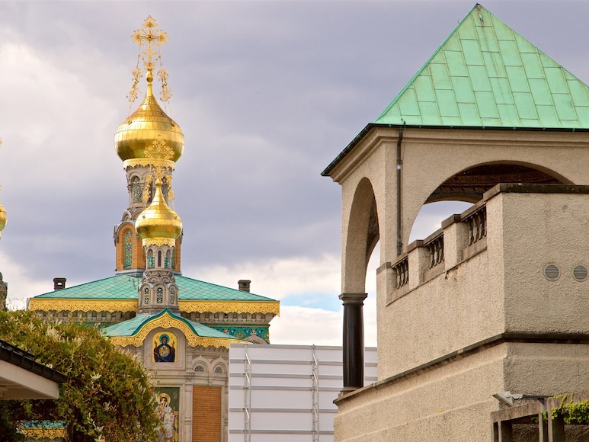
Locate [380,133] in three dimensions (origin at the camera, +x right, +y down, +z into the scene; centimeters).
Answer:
(105, -106, 1623)

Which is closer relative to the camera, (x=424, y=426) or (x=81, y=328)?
(x=424, y=426)

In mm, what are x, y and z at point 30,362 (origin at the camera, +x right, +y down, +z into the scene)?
(-2391, 1282, 12060)

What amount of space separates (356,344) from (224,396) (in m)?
40.5

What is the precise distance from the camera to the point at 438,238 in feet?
48.1

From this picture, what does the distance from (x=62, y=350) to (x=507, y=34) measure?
7286mm

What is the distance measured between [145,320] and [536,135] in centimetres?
4460

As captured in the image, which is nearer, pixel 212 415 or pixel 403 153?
pixel 403 153

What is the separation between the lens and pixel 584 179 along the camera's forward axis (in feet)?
53.4

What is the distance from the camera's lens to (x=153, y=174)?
7113cm

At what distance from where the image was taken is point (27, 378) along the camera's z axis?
1218cm

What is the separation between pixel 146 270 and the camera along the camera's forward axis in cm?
6476

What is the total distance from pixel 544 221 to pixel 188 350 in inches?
1875

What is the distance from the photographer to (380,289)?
16.9m

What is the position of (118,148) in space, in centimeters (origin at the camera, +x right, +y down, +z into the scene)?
(-944, -386, 7130)

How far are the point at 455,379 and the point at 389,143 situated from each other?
150 inches

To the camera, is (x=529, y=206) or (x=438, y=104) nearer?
(x=529, y=206)

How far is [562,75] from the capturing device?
56.3 feet

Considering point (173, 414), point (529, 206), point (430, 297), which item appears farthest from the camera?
point (173, 414)

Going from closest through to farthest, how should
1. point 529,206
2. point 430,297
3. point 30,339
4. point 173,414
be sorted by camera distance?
1. point 529,206
2. point 430,297
3. point 30,339
4. point 173,414

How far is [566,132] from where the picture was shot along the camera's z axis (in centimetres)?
1624

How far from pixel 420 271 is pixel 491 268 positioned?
8.32ft

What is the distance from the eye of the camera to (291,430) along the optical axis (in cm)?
3281
